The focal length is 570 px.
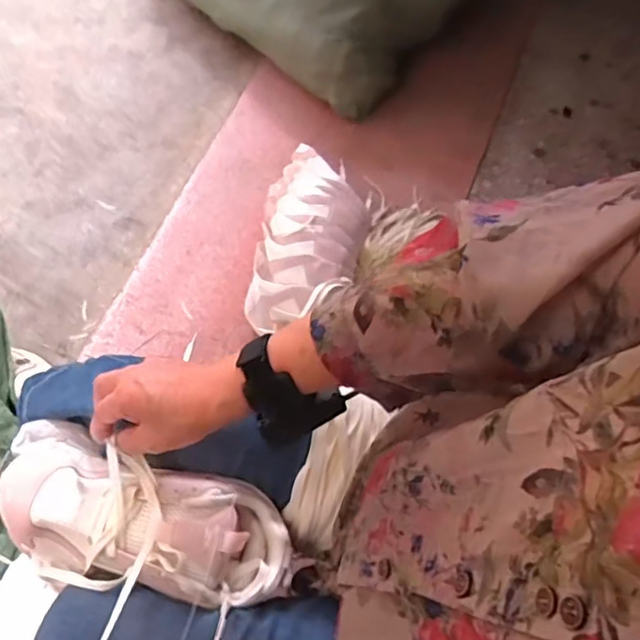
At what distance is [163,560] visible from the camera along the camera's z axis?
41.9 cm

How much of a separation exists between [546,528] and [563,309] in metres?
0.11

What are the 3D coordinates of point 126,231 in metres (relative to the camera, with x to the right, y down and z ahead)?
(-0.362, -0.164, 1.029)

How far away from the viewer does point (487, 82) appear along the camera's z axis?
1.26 meters

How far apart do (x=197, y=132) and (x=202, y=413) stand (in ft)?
2.94

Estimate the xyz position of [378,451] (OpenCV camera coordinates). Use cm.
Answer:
(4.5, 10.6, 46.7)

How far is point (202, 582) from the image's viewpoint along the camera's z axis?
0.44 metres

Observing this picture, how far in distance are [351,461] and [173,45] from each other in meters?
1.11

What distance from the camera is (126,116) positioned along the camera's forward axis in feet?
3.74

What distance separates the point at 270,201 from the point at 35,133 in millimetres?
490

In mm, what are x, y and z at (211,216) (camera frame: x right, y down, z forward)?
(-206, -194, 1058)

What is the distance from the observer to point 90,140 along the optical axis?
1.09 metres

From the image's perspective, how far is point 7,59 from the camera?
1117mm

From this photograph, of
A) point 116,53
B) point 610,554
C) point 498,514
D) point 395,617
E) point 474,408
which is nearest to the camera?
point 610,554

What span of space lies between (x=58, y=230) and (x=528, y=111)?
1038mm

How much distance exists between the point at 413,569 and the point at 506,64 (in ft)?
3.99

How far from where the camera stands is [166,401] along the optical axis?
1.335ft

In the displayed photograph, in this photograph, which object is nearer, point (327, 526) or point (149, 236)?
point (327, 526)

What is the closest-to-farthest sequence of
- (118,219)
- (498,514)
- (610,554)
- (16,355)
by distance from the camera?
(610,554)
(498,514)
(16,355)
(118,219)

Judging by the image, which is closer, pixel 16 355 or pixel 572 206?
pixel 572 206

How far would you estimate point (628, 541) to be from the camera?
21.4 centimetres

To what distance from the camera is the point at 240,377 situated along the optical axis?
38.9cm

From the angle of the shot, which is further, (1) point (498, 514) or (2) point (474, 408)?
(2) point (474, 408)
